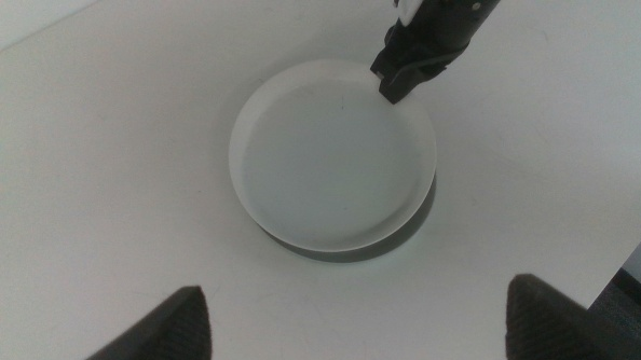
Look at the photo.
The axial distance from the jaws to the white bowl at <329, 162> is 378 millimeters.
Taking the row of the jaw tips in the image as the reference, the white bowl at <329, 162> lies above it.
